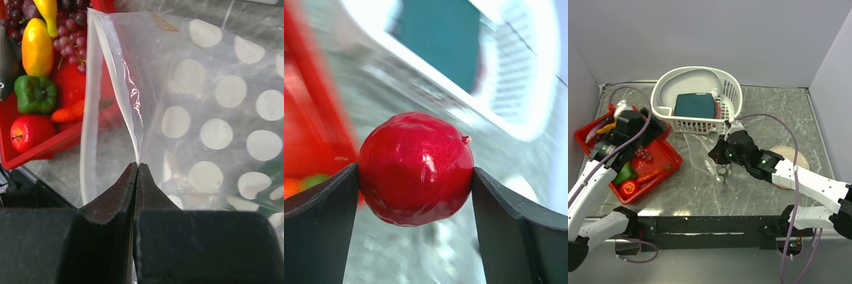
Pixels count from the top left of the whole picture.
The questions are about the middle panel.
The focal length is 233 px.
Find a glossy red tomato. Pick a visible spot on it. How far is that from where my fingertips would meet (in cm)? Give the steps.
Where the fingertips would meet: at (417, 171), depth ≈ 14.9 cm
Glossy red tomato: at (416, 168), depth ≈ 11.3 cm
Ahead = object depth − fingertip depth = 11.3 − 14.9 = -3.6 cm
Right of the fingertips ≈ 0.1 cm
Down from the fingertips ≈ -0.5 cm
Distance = √(ahead² + right² + down²) = √((-3.6)² + 0.1² + (-0.5)²) = 3.6 cm
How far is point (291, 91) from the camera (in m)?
0.322
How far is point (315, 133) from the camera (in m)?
0.340
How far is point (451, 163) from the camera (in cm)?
12.2
